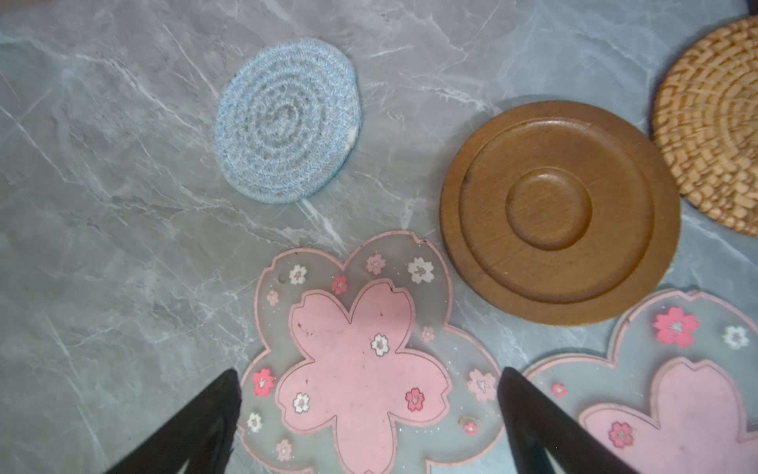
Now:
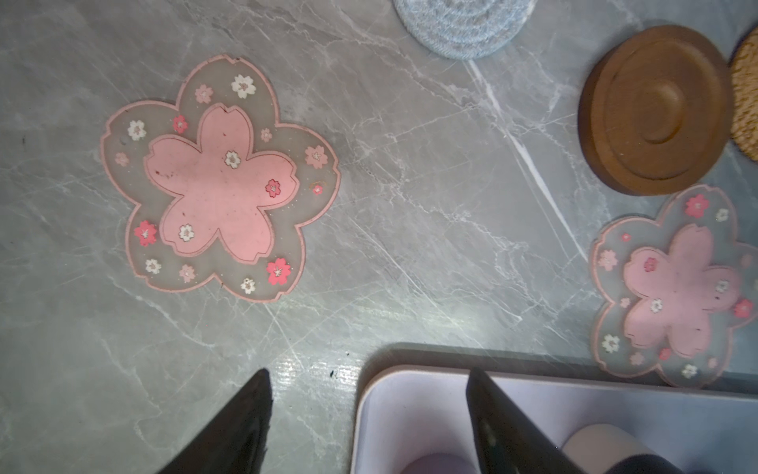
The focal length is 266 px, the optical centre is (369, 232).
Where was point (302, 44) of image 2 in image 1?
[151, 222]
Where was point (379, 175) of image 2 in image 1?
[221, 338]
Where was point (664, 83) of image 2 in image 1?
[544, 169]
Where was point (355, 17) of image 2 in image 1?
[193, 188]
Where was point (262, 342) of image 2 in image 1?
out of view
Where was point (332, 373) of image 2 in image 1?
out of view
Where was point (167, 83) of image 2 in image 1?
[55, 279]
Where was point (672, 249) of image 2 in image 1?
[652, 399]
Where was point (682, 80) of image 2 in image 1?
[569, 160]
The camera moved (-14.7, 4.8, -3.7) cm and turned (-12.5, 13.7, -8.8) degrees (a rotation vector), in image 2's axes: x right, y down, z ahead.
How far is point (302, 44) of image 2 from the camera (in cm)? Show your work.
In image 1: (151, 222)
Lens distortion: small, but non-square pixels can throw off triangulation
Depth ≈ 17.9 cm
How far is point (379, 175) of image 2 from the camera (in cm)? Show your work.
In image 1: (221, 338)
Lens distortion: small
Corrected for the turn = (221, 338) rotated by (12.5, -13.7, 8.8) degrees = (122, 257)
Shift in x = 122 - 379 = -257 px
Pixels from centre = 122 - 369 = -247 px
Depth = (focal length × move right - pixels from centre × move ahead) / shift = (266 × (-14.7) - (-247) × (-3.7)) / (-257) = (-3910.2 - 913.9) / (-257) = -4824.1 / (-257) = 18.8 cm
